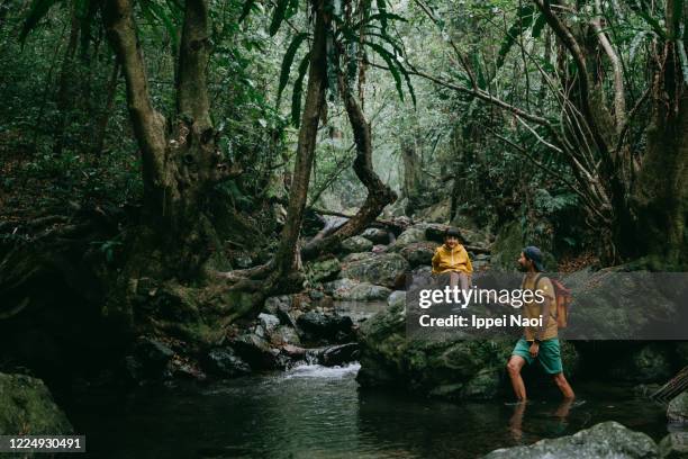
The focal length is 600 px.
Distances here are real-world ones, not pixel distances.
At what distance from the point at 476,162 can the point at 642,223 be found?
854 centimetres

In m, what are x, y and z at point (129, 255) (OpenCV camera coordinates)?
(-2.48, 0.31, 6.96)

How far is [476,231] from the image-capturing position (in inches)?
741

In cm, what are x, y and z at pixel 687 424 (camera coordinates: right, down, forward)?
(297, 169, 520)

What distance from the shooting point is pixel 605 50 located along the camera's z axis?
821 cm

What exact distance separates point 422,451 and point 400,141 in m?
16.9

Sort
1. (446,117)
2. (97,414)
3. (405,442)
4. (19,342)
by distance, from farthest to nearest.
1. (446,117)
2. (19,342)
3. (97,414)
4. (405,442)

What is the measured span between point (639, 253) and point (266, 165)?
853cm

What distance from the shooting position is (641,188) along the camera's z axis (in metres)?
7.57

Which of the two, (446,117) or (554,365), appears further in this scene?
(446,117)

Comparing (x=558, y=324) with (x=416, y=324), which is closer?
(x=558, y=324)

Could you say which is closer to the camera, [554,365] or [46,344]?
[554,365]

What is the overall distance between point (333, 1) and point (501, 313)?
424 centimetres

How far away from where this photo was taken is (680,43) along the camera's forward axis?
20.1 feet

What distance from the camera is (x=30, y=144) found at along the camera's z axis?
30.9 ft

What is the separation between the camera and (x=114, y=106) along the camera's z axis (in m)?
10.6

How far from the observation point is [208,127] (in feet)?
22.6

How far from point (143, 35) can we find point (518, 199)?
9058 millimetres

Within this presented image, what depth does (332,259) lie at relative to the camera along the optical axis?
17219 millimetres

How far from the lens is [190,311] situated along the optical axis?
276 inches

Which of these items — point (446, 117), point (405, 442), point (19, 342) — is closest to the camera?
point (405, 442)

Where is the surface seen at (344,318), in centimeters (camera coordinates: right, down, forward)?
(1, 161, 1081)

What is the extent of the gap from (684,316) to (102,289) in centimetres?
728
